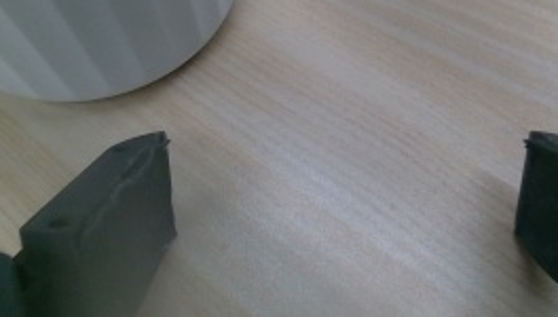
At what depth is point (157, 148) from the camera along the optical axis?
84 mm

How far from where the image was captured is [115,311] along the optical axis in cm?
7.2

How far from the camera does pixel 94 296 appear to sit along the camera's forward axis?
6.6 cm

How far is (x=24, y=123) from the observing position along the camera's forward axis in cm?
12.1

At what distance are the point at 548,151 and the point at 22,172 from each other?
0.116 m

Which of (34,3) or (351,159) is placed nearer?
(34,3)

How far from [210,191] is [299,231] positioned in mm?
23

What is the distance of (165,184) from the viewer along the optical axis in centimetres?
8.8

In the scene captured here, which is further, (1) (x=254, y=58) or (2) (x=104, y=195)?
(1) (x=254, y=58)

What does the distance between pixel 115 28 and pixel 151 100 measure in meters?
0.024

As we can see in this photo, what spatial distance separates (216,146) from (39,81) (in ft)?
0.147

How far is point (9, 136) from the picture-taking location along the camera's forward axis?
0.393 ft

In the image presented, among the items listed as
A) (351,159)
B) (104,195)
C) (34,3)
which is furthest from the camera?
(351,159)

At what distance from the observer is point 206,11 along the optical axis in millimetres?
118

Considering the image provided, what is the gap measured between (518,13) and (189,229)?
110 mm

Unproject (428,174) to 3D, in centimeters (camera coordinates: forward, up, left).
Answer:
(10.8, -0.4, -3.6)

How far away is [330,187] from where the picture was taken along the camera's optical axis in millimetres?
109

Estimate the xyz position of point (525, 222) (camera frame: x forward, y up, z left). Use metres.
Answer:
(0.095, -0.014, -0.052)

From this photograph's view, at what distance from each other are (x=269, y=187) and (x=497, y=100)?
0.063 meters

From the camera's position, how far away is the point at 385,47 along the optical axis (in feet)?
0.411

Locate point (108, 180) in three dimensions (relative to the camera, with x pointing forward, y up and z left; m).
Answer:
(0.072, -0.003, 0.026)

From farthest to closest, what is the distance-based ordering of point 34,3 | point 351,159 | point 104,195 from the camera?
point 351,159
point 34,3
point 104,195

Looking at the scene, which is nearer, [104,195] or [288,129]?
[104,195]
